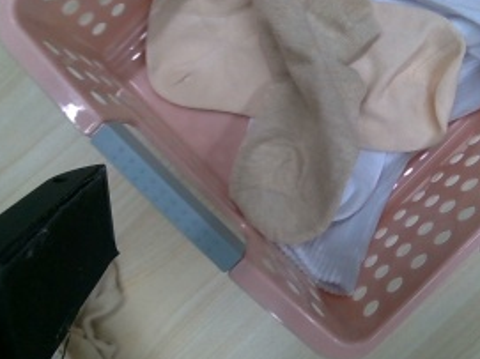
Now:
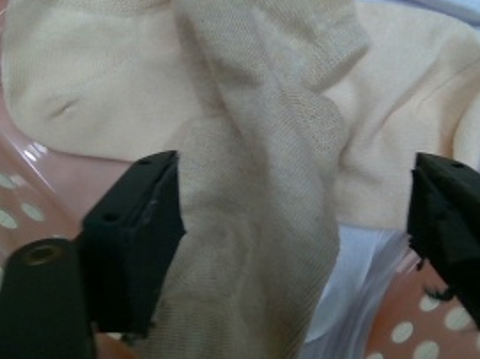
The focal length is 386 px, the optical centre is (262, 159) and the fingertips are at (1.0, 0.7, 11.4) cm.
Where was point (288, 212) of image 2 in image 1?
[330, 135]
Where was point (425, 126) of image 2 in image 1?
[417, 84]
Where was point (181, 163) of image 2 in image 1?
[263, 111]
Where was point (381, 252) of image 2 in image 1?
[388, 166]
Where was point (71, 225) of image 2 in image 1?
[191, 151]
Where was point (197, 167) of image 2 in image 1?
[273, 113]
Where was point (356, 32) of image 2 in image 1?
[372, 26]
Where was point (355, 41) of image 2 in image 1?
[371, 31]
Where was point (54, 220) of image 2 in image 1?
[182, 148]
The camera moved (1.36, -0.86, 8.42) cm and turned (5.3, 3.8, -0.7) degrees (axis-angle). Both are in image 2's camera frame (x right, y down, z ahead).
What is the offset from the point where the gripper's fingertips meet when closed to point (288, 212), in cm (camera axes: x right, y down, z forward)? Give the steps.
In image 1: (330, 135)
Lens distortion: small
Without the rotation = (330, 135) rotated by (-5.3, -3.8, 0.7) degrees = (304, 171)
Disparity in y = 171 - 212 = -41 px
Pixels from centre = 171 - 159 = 12 px
Depth = (focal length · move down - pixels from centre · move ahead) / disparity = (386 · (-0.86) - 12 · 8.42) / (-41) = (-331.96 - 101.04) / (-41) = -433 / (-41) = 10.6 cm
Right of the camera = (x - centre x) · depth / focal length = (288 - 262) · 10.6 / 386 = 0.7 cm
Down from the camera = (y - centre y) · depth / focal length = (212 - 159) · 10.6 / 386 = 1.5 cm
Offset = (right, down, depth) - fingertips = (0.7, 1.5, 10.6) - (1.0, 0.7, 11.4) = (-0.3, 0.8, -0.8) cm
If I closed now, would that point be between the fingertips? yes
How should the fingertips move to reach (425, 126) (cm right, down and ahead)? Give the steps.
In image 1: (417, 84)
Lens distortion: small
Without the rotation = (417, 84) rotated by (-5.3, -3.8, 0.7) degrees = (387, 124)
Disparity in x = 387 - 425 = -38 px
Pixels from centre = 387 - 262 = 125 px
Depth = (focal length · move right - pixels from centre · move ahead) / disparity = (386 · 1.36 - 125 · 8.42) / (-38) = (524.96 - 1052.5) / (-38) = -527.54 / (-38) = 13.9 cm
Right of the camera = (x - centre x) · depth / focal length = (425 - 262) · 13.9 / 386 = 5.9 cm
Down from the camera = (y - centre y) · depth / focal length = (126 - 159) · 13.9 / 386 = -1.2 cm
Offset = (right, down, depth) - fingertips = (5.9, -1.2, 13.9) - (1.0, 0.7, 11.4) = (4.9, -1.9, 2.5) cm
If I closed now, would that point be between the fingertips? no
